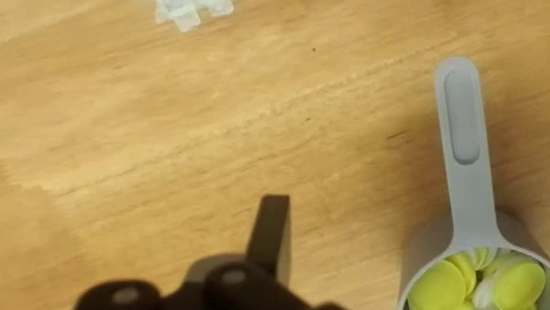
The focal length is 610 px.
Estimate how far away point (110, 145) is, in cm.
33.8
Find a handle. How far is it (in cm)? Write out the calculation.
Position in the image: (460, 103)
Edge pixels: (459, 56), (476, 244)
Apparent span = √((476 − 459)² + (244 − 56)²) = 189 px
True span ≈ 8.5 cm
Depth = focal length × true span / apparent span = 610 × 8.5 / 189 = 27.4 cm
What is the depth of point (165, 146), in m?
0.337
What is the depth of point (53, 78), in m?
0.327
